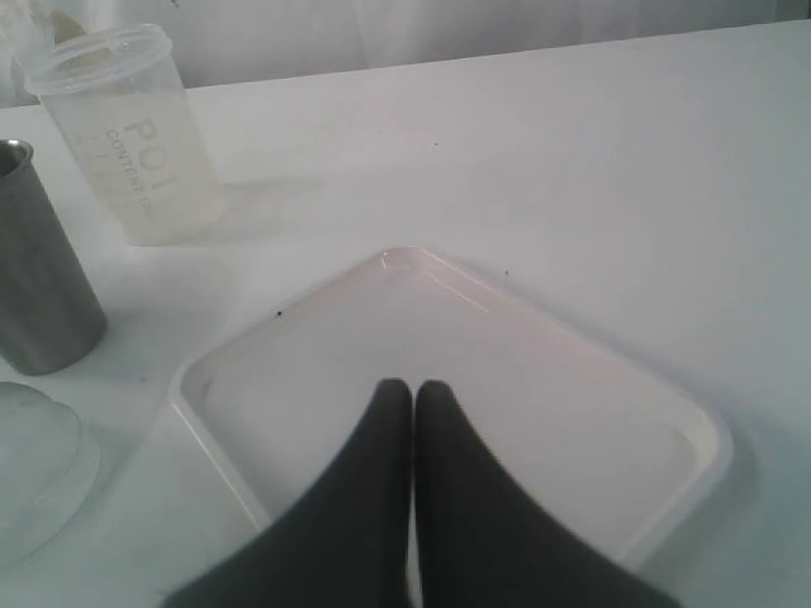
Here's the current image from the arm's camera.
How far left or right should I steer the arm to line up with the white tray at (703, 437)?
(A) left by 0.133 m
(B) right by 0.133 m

B

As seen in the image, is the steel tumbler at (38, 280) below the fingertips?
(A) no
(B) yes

A

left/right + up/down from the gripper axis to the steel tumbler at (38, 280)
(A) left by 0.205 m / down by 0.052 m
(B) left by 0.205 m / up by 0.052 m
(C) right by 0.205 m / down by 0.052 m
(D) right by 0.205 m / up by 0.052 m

A

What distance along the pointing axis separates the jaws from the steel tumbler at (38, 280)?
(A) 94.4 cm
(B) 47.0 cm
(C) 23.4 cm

C

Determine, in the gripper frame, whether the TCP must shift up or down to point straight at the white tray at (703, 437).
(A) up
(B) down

B

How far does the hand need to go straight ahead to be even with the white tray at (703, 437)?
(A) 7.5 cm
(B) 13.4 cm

B

